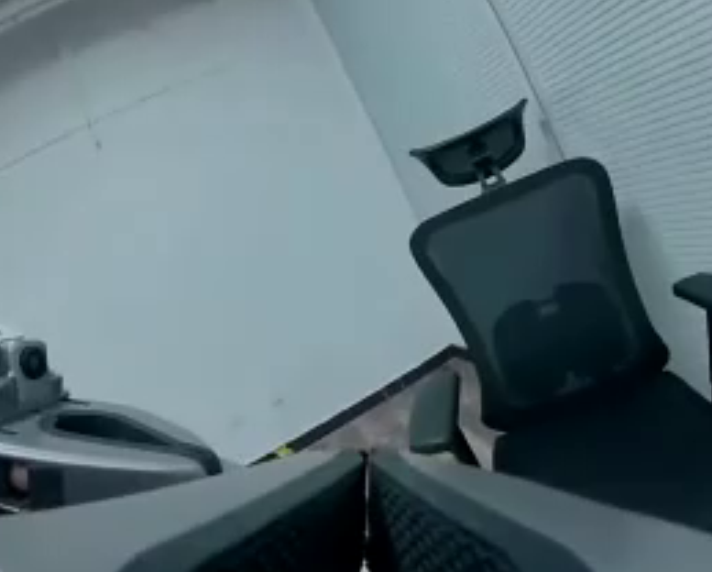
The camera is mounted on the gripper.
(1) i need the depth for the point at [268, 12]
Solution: That's 211.0 centimetres.
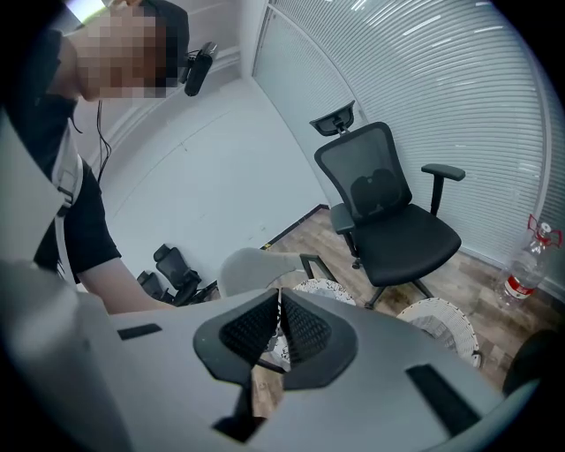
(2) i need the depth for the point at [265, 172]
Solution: That's 192.6 centimetres.
